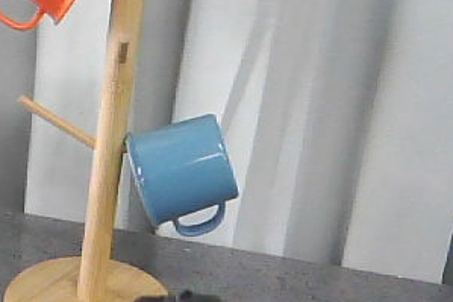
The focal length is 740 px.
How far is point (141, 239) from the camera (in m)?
0.708
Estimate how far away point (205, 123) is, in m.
0.532
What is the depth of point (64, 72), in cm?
67.8
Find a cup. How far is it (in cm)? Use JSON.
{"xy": [178, 160], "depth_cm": 51.8}
